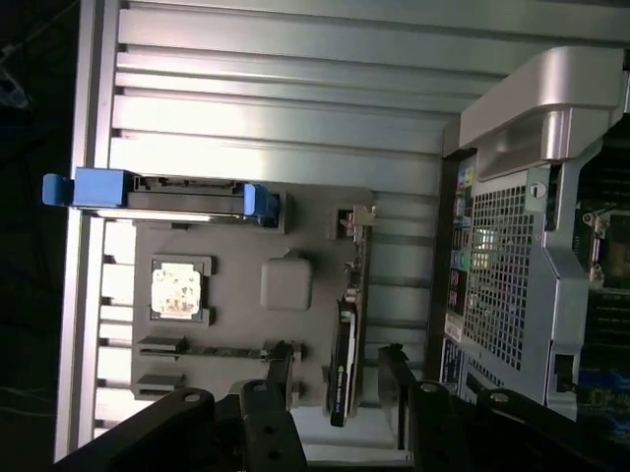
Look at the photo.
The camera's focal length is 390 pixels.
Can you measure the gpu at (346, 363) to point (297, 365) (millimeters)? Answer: 88
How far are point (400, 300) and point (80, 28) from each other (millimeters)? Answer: 399
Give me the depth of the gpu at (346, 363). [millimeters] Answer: 289
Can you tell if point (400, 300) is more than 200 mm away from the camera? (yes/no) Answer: yes
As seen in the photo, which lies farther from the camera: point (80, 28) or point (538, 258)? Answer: point (80, 28)
